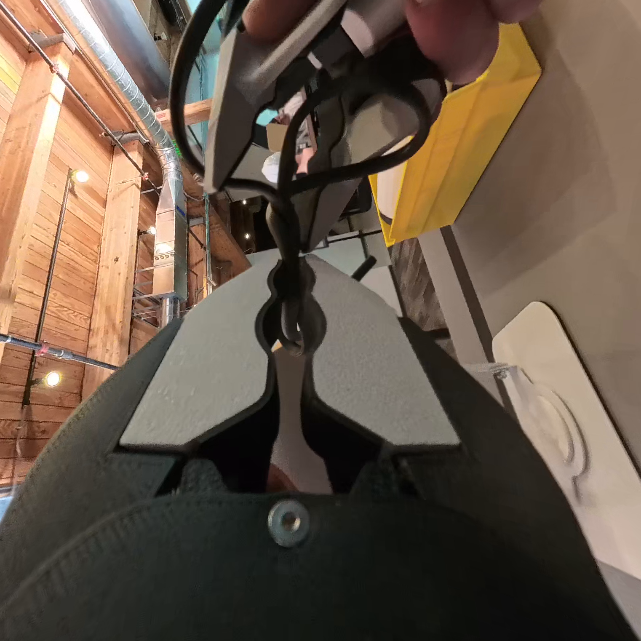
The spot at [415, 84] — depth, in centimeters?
About 13.1cm from the camera.
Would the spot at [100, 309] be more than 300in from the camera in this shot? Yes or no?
no
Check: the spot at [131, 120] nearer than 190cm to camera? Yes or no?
no
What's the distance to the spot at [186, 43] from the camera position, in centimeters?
Close to 10.6cm.
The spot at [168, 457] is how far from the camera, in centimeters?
Maybe 6.2cm.
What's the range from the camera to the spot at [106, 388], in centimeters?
The camera is 7.2cm from the spot at [106, 388].
